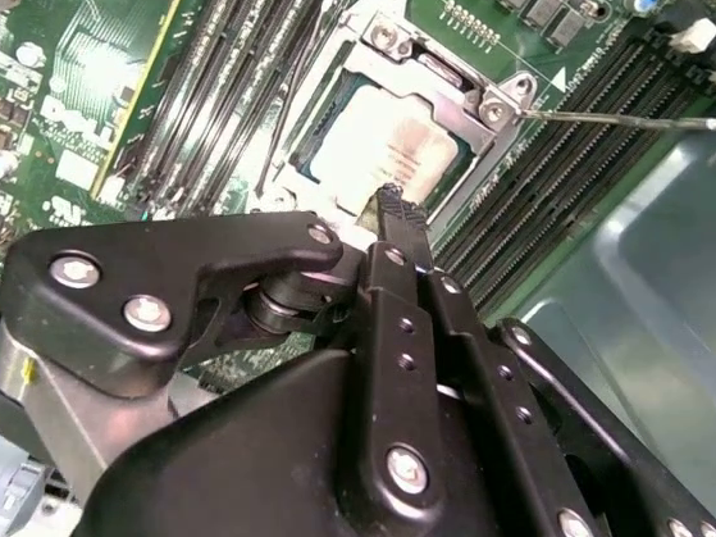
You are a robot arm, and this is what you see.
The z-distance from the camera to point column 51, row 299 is 6.4 cm.
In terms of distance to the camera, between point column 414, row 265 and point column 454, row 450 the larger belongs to point column 414, row 265.
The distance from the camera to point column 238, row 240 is 9.6 cm.
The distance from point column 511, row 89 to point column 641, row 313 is 8.8 cm.
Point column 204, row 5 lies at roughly 15.8 cm from the camera.
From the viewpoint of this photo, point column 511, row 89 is 17.7 cm away.
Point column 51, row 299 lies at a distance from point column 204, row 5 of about 12.9 cm.
